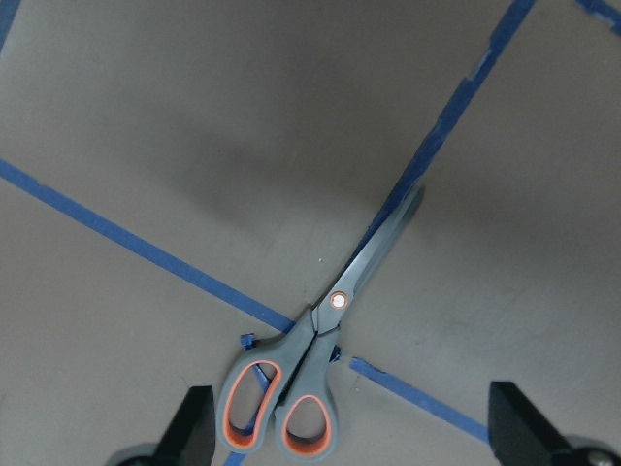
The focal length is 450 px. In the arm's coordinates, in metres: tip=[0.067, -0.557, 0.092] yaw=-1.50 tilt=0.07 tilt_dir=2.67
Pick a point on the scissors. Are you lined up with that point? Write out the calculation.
Scissors: at (298, 358)
Spot straight below the gripper: (342, 301)
Error right in the image: about -0.025 m
Error up in the image: about -0.034 m
Image right, in the arm's axes = (cos(yaw), sin(yaw)) = (cos(-1.50), sin(-1.50)) = (0.071, -0.997)
Image up, in the arm's axes = (-sin(yaw), cos(yaw)) = (0.997, 0.071)
Move = error right * image right + error up * image up = -0.025 * (0.071, -0.997) + (-0.034) * (0.997, 0.071) = (-0.036, 0.023) m
Goal = tip + move = (0.067, -0.557) + (-0.036, 0.023) = (0.031, -0.534) m
Distance to move = sqrt((-0.036)^2 + 0.023^2) = 0.043 m
Lined up (within 0.02 m)? 0.043 >= 0.02, so no
